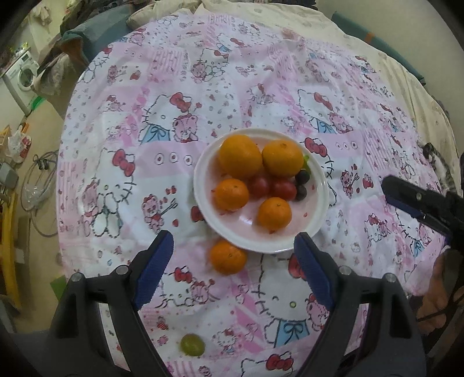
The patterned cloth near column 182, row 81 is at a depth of 34 centimetres.
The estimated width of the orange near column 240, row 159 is 6 centimetres.
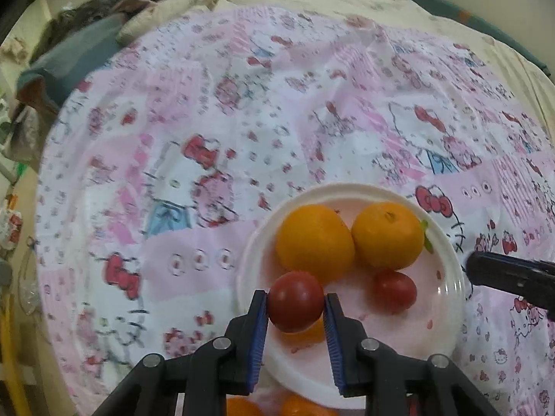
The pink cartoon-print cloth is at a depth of 27 centimetres.
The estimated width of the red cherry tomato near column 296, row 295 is 3 centimetres.
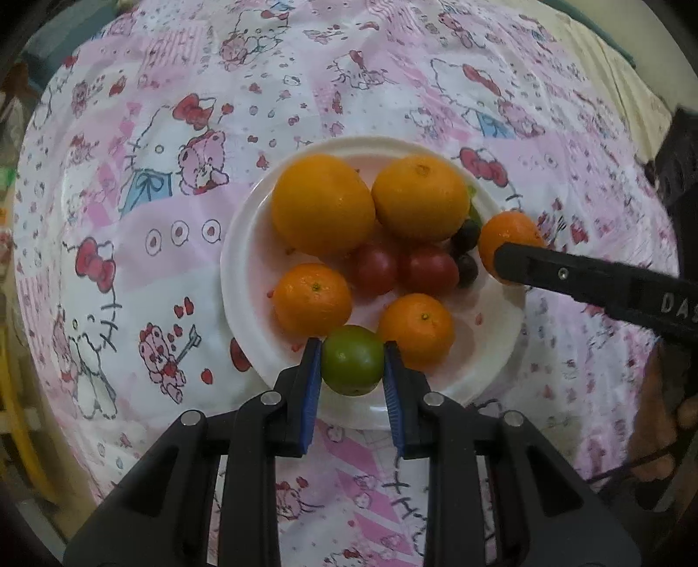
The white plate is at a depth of 17 centimetres.
